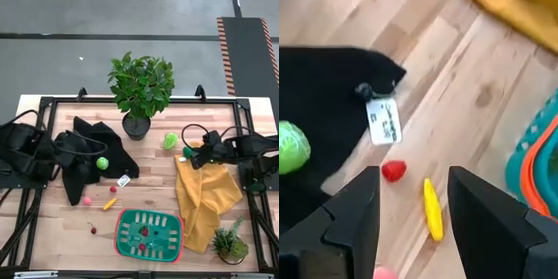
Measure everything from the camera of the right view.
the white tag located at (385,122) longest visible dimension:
0.053 metres
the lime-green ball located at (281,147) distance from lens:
0.295 metres
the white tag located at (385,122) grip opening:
0.035 metres
